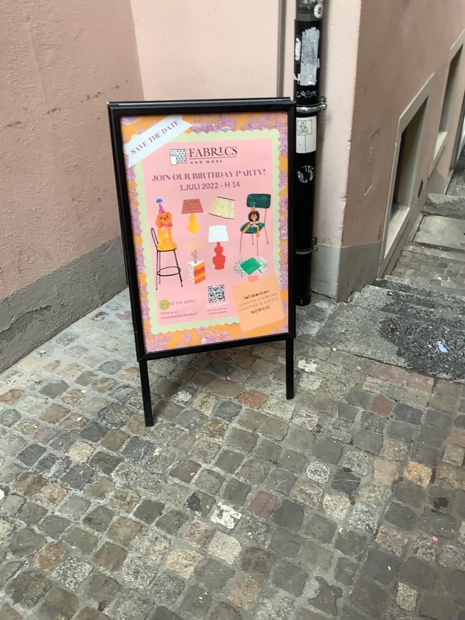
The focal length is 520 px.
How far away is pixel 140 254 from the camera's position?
5.93 ft

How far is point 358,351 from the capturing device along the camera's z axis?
244cm

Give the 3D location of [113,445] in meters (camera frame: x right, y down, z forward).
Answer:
(-0.43, 0.52, 1.89)

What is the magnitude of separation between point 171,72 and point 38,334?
4.47ft

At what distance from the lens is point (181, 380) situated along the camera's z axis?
2.23 m

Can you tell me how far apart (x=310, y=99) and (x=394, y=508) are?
165cm

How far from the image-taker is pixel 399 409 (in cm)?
210

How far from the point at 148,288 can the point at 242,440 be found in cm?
67

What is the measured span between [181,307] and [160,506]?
686 mm

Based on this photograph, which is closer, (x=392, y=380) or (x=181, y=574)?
(x=181, y=574)

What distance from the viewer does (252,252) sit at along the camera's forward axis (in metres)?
1.92

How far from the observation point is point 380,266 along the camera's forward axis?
3824mm

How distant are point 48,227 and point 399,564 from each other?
1831mm

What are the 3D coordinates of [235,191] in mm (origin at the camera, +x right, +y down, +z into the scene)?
(12, -402, 1848)

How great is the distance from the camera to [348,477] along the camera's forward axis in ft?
5.90

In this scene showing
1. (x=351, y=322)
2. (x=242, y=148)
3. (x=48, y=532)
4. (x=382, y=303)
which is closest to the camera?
(x=48, y=532)

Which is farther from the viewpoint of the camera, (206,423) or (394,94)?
(394,94)

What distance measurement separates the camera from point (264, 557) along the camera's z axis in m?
1.54

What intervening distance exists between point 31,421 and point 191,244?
92cm

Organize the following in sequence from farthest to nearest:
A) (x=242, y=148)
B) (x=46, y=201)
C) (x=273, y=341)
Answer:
1. (x=273, y=341)
2. (x=46, y=201)
3. (x=242, y=148)

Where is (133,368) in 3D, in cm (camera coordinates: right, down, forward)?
(-44, 29, 228)

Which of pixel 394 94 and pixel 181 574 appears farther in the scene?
pixel 394 94

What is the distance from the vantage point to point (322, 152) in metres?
2.35
